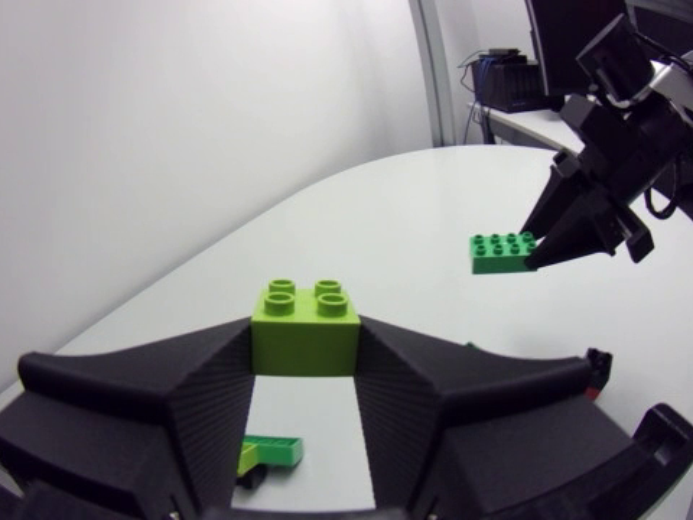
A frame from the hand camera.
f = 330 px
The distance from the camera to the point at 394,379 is 2.8 in.
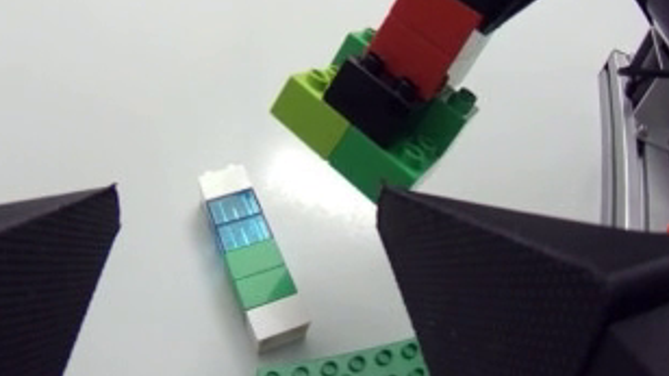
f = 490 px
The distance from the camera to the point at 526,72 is 17.8 in.
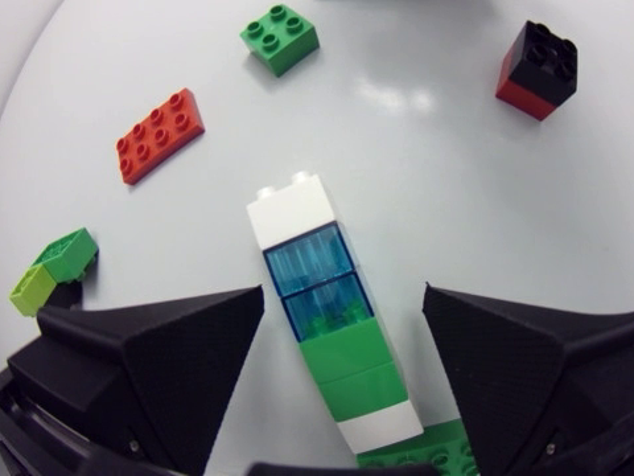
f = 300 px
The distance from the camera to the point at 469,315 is 3.1 in.
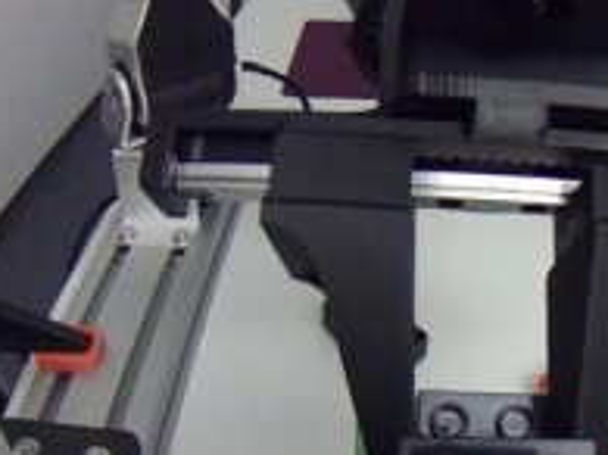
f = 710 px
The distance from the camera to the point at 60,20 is 83.3 in.
